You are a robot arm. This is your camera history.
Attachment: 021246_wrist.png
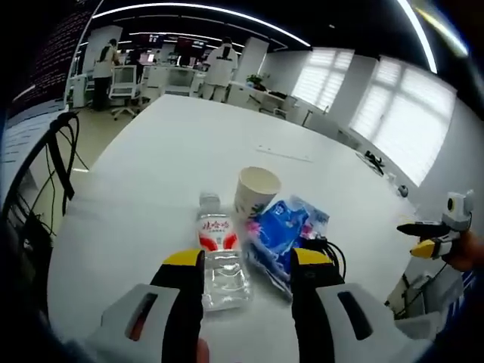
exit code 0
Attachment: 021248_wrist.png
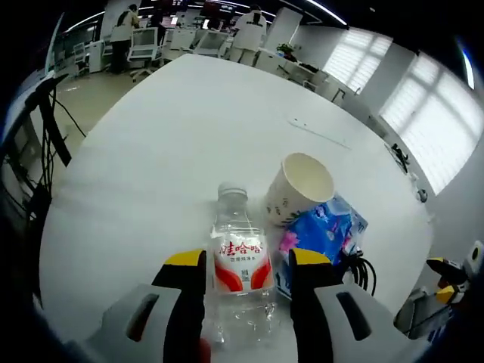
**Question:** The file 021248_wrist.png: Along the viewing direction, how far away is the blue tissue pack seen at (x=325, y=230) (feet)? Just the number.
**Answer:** 0.6

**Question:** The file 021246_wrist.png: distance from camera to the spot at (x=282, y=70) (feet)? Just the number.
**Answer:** 15.3

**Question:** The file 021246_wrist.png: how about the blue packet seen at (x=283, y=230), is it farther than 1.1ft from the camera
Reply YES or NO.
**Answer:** NO

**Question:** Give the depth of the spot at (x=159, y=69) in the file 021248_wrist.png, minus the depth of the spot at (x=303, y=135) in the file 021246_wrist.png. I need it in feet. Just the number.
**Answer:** -1.9

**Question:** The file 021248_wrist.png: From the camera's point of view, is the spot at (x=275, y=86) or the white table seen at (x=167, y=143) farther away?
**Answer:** spot at (x=275, y=86)

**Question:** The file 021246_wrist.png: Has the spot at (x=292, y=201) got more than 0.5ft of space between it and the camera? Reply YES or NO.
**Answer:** YES

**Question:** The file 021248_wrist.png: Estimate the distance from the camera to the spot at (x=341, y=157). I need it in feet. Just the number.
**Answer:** 1.4

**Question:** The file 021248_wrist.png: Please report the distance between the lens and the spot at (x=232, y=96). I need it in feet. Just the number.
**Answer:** 1.3

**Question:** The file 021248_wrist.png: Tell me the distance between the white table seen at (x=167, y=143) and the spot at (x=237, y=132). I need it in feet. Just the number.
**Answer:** 0.5

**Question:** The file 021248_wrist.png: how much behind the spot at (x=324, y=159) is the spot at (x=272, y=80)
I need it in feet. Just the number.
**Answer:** 1.1

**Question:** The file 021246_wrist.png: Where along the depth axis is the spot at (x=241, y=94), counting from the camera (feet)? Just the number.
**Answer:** 9.4

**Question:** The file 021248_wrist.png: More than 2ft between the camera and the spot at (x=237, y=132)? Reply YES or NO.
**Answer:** NO

